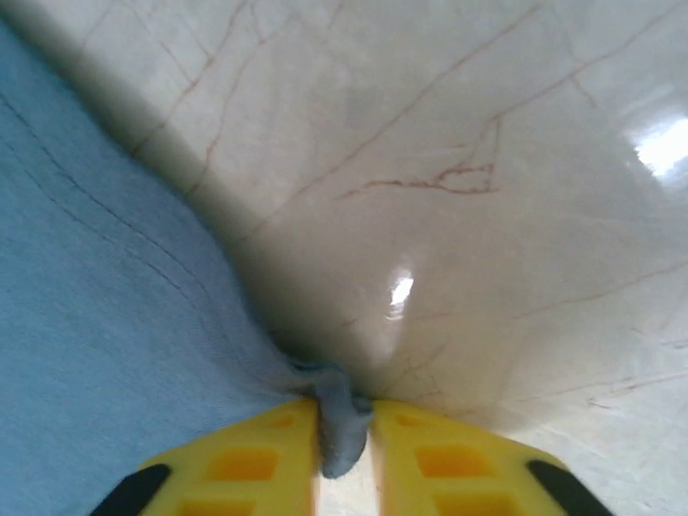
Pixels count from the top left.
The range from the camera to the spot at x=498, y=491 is 57mm.
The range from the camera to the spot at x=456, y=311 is 70mm.
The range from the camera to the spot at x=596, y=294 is 63mm.
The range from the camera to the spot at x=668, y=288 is 60mm.
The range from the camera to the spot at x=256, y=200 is 66mm.
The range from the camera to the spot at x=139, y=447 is 111mm.
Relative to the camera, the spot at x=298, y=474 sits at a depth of 61mm.
